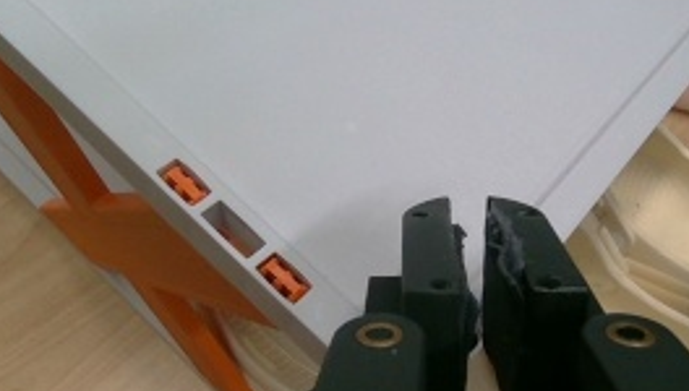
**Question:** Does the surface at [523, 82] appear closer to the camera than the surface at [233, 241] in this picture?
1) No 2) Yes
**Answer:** 1

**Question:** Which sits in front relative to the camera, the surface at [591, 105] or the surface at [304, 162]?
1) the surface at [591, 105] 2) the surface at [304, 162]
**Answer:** 2

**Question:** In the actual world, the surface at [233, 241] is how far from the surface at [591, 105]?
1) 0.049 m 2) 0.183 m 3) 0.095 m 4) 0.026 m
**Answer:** 3

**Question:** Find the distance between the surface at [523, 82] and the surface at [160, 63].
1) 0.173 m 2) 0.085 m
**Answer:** 2

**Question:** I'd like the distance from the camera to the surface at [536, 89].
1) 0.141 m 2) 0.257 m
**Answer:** 1

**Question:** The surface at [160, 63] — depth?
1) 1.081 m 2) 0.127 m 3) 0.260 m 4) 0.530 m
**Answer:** 2

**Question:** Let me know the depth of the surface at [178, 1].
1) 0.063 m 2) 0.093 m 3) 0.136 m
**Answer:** 3

